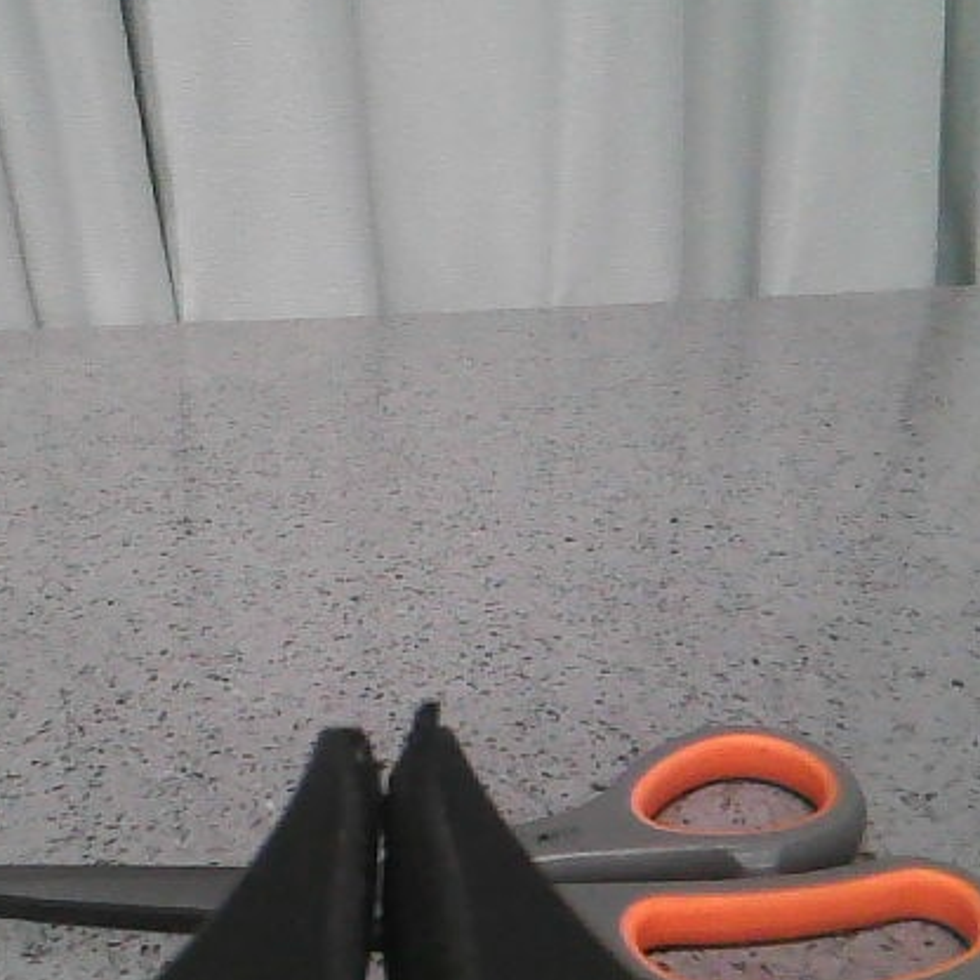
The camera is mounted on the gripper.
Query: Tell me whether the scissors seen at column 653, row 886 sits left of the fingers.
Result: no
Query: How far must the jaws travel forward to reach the level of the scissors? Give it in centimeters. No need to be exact.
Result: roughly 7 centimetres
